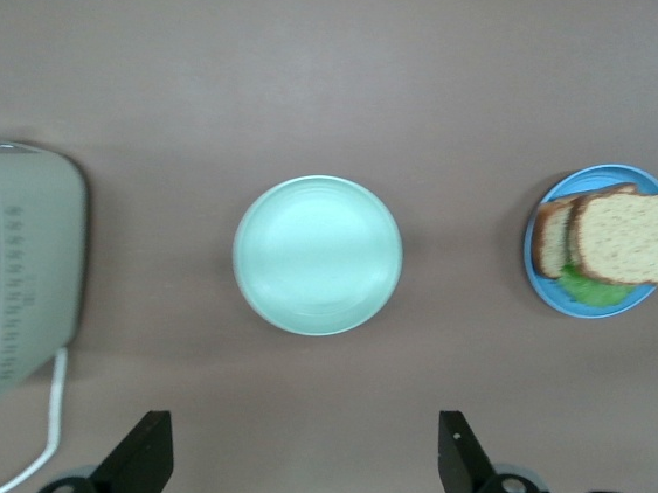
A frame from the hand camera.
Q: Between point (549, 215) and point (332, 419), what's closest to the camera?
A: point (549, 215)
Q: How much distance separates the camera from point (611, 206) in centimetres?
A: 51.4
Q: Let me know the depth of point (639, 323). In centimetres, please.
A: 61.2
Q: How much distance separates the camera from point (644, 56) in centimetres?
A: 53.9
Q: Q: distance between point (289, 231) and point (639, 323) in centimetres?
A: 49.6
Q: How far into the scene is point (221, 248), counting from the camera in centimetres?
A: 56.4
Q: Estimate the real-world distance between point (332, 419) and point (221, 248). In centimetres, please.
A: 27.9
